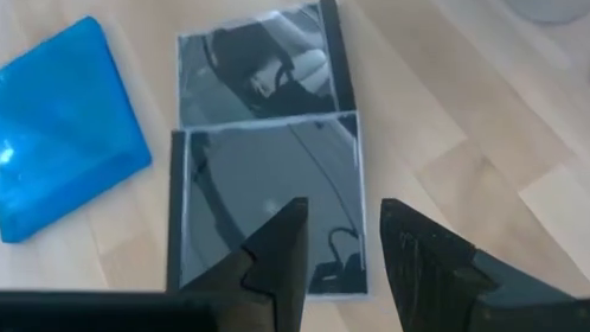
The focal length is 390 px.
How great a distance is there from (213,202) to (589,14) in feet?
1.013

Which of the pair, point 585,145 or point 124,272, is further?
point 124,272

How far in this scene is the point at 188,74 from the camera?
1.090 feet

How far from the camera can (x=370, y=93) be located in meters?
0.292

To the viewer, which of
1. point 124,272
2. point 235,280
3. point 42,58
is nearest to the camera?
point 235,280

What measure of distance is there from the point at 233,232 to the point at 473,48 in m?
0.225

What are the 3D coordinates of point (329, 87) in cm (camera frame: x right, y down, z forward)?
(2.7, -6.1, 29.8)

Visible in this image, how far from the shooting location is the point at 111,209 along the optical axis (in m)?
0.310

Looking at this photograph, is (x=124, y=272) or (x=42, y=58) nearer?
(x=124, y=272)

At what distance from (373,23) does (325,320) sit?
230mm

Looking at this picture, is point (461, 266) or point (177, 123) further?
point (177, 123)

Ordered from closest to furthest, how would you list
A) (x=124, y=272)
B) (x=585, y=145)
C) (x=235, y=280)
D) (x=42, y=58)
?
(x=235, y=280) → (x=585, y=145) → (x=124, y=272) → (x=42, y=58)

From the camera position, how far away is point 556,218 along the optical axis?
0.238 meters

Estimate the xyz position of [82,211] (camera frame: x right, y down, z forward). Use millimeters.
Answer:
(-173, 37, 315)

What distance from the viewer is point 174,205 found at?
0.288 m

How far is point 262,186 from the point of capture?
281 millimetres

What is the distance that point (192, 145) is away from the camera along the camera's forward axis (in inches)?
11.76

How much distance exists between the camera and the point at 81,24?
36.9 cm

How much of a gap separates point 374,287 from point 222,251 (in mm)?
107

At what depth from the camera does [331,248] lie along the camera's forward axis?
10.15 inches

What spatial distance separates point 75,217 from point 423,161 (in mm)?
277

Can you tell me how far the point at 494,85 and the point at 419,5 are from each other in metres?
0.091

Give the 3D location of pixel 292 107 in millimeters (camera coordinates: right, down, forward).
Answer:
(-2, -46, 299)
